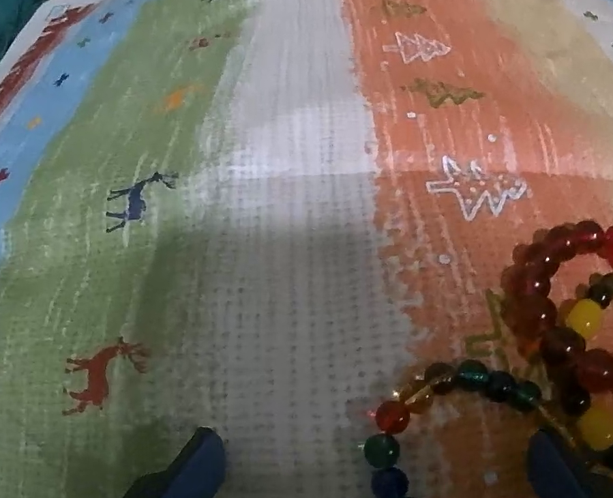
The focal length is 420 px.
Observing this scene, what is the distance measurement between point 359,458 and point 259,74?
0.663 ft

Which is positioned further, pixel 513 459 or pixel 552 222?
pixel 552 222

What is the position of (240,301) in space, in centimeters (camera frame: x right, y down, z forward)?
(-2.2, 1.7, 13.8)

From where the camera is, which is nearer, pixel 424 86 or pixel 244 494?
pixel 244 494

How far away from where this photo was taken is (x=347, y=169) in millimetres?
169

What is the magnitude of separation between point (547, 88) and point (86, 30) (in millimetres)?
416

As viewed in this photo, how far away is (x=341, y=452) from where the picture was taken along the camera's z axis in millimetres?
105

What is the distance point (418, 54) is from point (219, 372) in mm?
209

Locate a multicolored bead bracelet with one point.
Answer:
(437, 458)

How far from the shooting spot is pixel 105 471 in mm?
107

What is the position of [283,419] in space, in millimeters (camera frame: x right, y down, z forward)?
(-7, 48, 112)

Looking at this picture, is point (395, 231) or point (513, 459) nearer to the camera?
point (513, 459)

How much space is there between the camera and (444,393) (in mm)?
110

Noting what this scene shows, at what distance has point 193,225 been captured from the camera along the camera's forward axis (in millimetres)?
161

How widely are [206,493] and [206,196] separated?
11.4cm

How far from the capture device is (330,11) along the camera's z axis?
0.903 ft

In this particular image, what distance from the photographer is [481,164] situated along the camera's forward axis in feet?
0.55

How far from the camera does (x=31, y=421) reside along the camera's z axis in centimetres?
11.9
